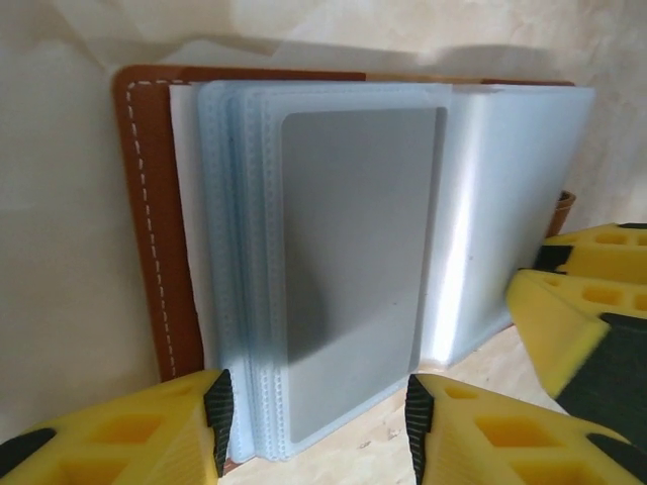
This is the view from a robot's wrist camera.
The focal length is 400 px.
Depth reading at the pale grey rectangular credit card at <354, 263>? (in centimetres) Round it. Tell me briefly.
The depth is 10 centimeters.
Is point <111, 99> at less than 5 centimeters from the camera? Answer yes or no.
No
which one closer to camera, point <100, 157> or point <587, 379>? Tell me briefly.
Should be point <100, 157>.
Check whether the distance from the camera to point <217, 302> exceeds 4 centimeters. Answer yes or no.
Yes
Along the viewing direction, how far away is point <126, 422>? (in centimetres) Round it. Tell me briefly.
The camera is 7 centimeters from point <126, 422>.
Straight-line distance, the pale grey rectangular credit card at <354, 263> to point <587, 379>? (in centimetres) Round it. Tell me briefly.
Around 8 centimeters, point to point.
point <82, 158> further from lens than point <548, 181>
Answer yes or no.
No
